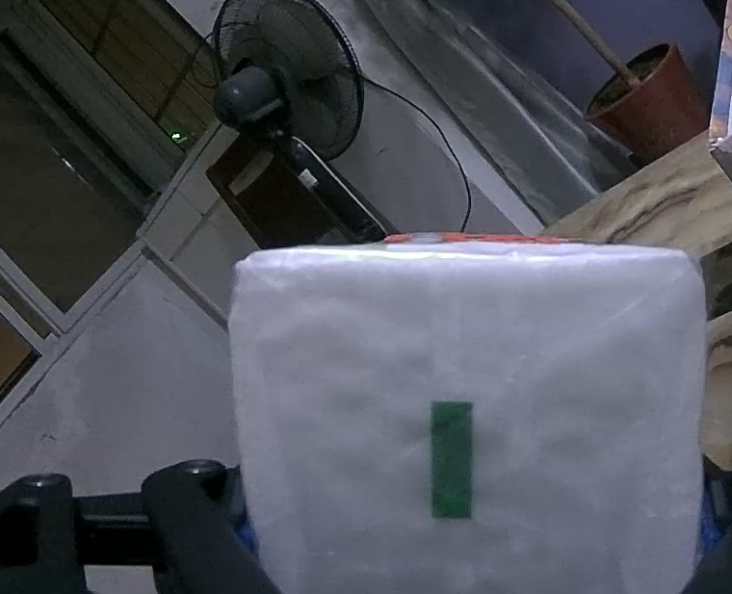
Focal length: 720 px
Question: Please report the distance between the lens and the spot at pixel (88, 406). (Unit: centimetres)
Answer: 258

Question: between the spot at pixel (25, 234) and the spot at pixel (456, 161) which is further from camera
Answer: spot at pixel (25, 234)

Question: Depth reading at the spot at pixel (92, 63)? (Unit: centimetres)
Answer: 306

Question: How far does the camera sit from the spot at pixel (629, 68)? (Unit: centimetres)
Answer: 145

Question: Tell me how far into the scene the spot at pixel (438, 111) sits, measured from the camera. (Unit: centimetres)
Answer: 164

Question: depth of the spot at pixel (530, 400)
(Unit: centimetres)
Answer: 9

